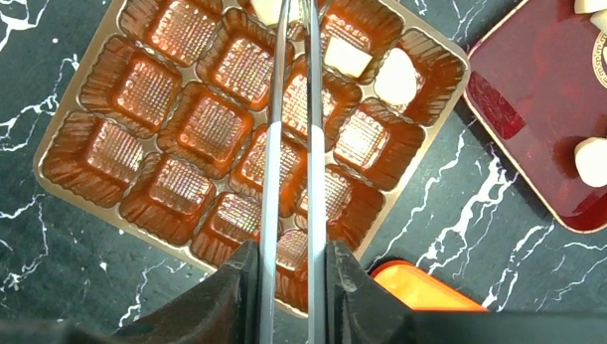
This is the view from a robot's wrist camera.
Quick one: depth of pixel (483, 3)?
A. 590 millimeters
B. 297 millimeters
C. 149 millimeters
B. 297 millimeters
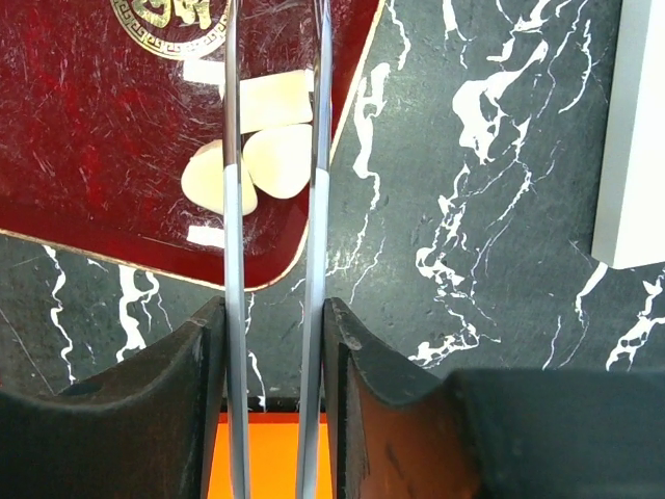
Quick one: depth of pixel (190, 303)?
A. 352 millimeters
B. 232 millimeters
B. 232 millimeters
